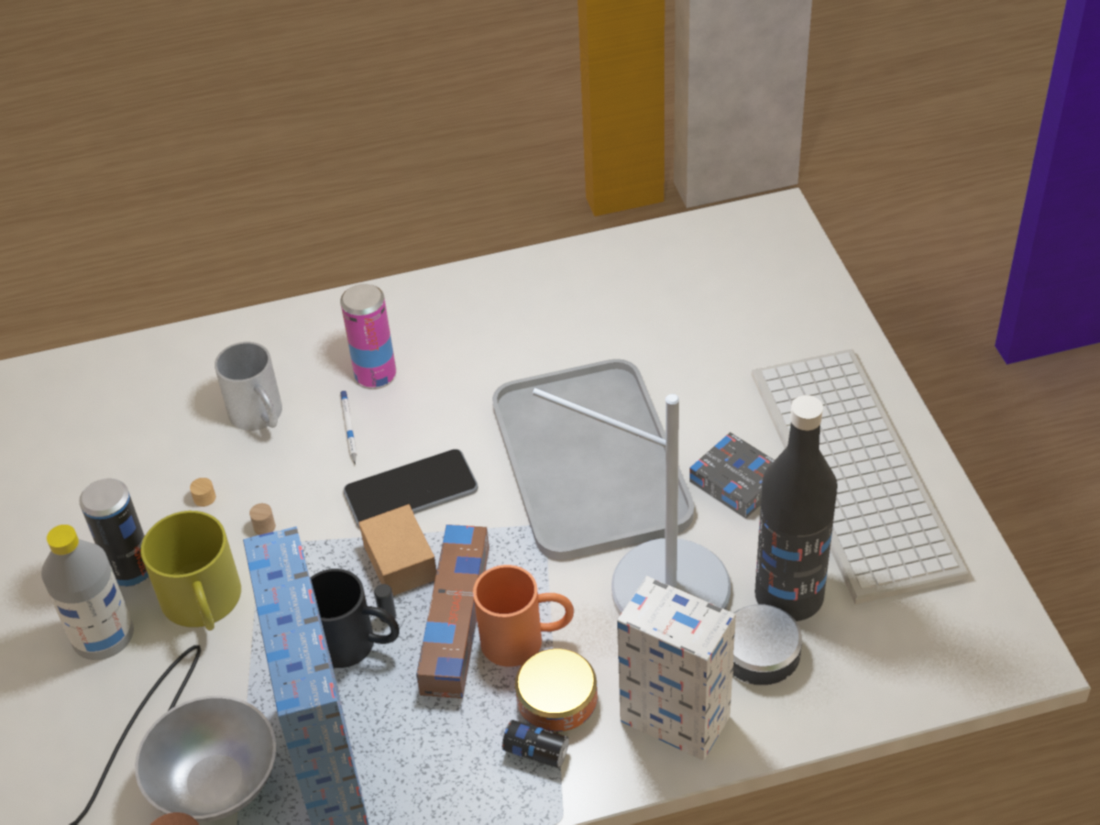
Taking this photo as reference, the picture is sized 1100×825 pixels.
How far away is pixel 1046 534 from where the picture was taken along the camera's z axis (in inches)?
105.90

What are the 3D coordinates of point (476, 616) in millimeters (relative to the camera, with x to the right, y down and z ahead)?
(-80, 221, 1829)

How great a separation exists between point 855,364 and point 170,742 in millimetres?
919

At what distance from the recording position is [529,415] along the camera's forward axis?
2034 millimetres

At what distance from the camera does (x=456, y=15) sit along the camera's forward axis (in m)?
3.744

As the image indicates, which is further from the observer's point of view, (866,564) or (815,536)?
(866,564)

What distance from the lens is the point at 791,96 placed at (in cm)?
313.1

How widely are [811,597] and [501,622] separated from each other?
1.094ft

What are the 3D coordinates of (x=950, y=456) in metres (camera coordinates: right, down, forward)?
(0.467, 0.051, 1.964)

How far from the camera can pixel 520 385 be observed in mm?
2059

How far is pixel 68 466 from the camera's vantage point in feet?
6.625

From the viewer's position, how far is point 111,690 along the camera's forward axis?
1.799 meters

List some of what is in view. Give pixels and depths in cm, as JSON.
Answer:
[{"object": "bottle", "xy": [797, 519], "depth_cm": 168.8}, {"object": "phone", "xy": [412, 486], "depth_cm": 196.1}]

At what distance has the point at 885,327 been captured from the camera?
302.1 centimetres

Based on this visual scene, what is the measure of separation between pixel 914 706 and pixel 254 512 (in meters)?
0.759

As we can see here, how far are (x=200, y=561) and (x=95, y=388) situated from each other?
0.330 m

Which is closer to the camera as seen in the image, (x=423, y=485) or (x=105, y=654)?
(x=105, y=654)

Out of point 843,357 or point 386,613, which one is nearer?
point 386,613
